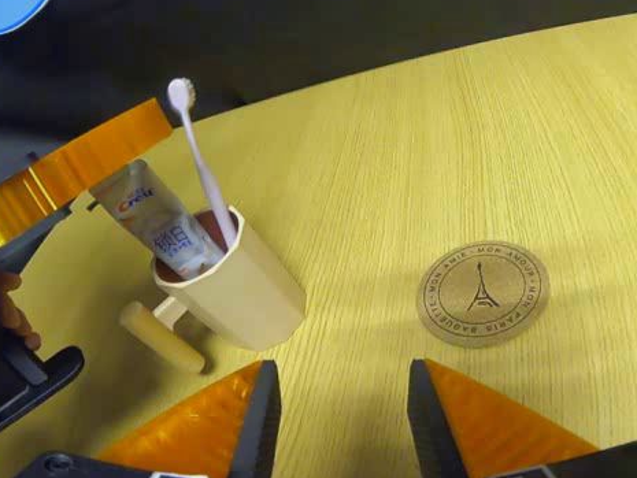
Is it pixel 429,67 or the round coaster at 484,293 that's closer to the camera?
the round coaster at 484,293
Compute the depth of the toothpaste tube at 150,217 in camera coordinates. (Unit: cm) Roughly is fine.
about 28 cm
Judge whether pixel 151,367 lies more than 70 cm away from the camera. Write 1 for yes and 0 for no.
0
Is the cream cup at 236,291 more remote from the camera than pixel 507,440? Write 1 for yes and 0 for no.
1
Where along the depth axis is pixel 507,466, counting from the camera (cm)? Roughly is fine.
about 9 cm
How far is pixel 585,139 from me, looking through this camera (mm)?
about 329 mm
